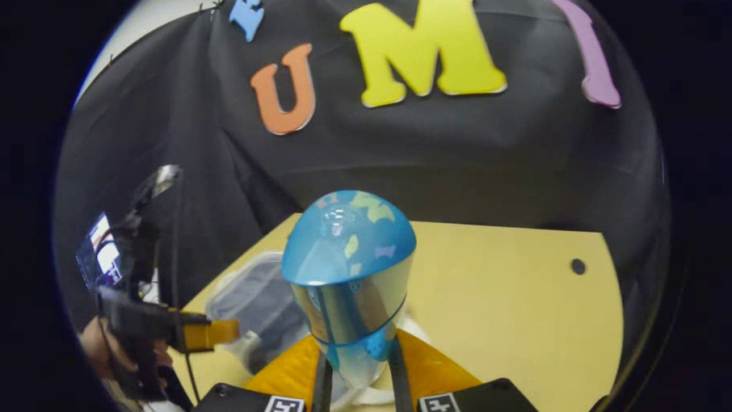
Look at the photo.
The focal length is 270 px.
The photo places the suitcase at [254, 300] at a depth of 49 cm.
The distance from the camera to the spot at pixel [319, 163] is 84 cm.
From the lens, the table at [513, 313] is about 38 cm away.
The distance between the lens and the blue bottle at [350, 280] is 6 cm.
